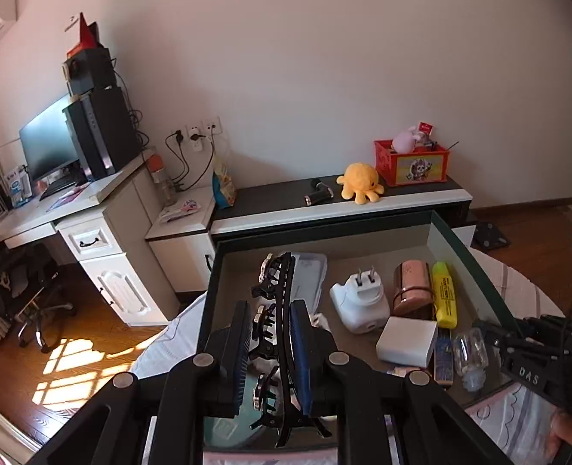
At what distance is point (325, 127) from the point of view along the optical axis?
1189mm

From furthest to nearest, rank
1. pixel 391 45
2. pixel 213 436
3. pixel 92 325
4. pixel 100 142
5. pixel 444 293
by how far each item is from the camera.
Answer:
pixel 92 325, pixel 391 45, pixel 100 142, pixel 444 293, pixel 213 436

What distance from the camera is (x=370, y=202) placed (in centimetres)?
104.1

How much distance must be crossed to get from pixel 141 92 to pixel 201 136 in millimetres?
398

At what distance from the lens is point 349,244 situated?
324 mm

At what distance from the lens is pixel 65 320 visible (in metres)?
1.195

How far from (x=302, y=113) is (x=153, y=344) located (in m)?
1.144

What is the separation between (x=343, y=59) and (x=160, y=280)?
1329 millimetres

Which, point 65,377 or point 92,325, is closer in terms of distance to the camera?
point 65,377

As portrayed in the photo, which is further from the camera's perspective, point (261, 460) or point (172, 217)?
point (172, 217)

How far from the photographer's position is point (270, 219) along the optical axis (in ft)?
3.430

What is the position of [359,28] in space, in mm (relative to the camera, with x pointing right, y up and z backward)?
(357, 937, -918)

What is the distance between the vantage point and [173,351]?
251mm

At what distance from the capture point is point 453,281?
0.866ft

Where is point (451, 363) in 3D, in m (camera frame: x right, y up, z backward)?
(0.151, -0.114, -0.182)

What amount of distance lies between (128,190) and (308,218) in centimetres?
74.1

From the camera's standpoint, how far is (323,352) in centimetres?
8.2

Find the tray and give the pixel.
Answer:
[462, 253]
